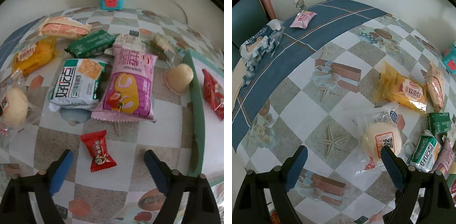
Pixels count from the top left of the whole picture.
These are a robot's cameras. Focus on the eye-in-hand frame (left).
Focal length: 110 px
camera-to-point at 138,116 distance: 108 mm.
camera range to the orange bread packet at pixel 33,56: 123 mm.
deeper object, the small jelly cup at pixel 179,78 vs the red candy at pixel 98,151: The small jelly cup.
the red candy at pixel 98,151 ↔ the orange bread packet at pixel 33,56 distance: 178 mm.
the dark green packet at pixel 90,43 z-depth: 136 mm.
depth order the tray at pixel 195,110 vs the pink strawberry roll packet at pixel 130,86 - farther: The tray.
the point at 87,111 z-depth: 132 mm.
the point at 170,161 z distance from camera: 115 mm.
